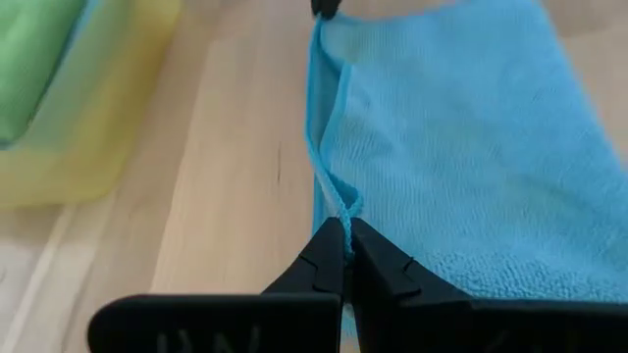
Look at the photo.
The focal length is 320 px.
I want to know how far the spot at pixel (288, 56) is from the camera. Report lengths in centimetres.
It's about 25.7 centimetres away.
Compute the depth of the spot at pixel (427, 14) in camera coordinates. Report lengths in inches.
Close to 8.5 inches.
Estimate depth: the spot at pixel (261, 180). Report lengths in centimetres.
It's about 20.4 centimetres away.
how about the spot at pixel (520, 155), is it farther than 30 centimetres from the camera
no
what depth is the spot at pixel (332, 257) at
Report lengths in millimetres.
Approximately 75 millimetres.
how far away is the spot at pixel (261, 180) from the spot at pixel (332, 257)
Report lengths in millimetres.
That's roughly 135 millimetres.
